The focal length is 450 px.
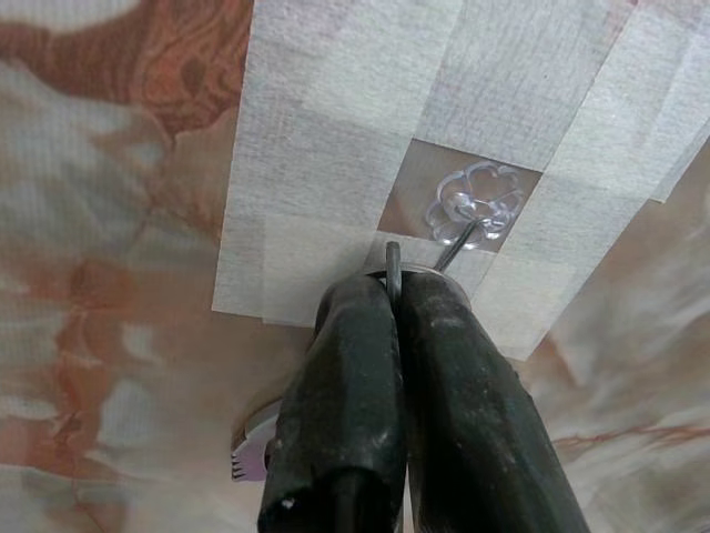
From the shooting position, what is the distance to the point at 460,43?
0.257ft

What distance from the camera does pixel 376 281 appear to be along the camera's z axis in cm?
10.2

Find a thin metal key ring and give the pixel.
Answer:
[393,258]

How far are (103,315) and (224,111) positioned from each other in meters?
0.057

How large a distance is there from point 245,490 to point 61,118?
5.52 inches

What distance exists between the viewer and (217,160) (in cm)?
8.4

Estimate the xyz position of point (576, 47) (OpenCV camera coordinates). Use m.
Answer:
(0.042, -0.040, 0.082)

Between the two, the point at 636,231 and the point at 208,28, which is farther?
the point at 636,231

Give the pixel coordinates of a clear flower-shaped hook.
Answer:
(478, 207)

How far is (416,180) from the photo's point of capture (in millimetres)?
93

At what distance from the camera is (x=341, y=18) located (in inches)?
2.87

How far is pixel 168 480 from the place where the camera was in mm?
151

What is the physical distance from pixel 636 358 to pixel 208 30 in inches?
6.05

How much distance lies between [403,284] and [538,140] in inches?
1.66

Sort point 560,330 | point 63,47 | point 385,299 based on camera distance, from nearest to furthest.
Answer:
1. point 63,47
2. point 385,299
3. point 560,330

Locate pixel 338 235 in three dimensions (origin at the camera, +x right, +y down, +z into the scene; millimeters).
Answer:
(-3, -6, 98)

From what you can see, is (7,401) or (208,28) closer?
(208,28)

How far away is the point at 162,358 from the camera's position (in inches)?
4.45

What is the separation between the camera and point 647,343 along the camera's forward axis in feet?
0.462
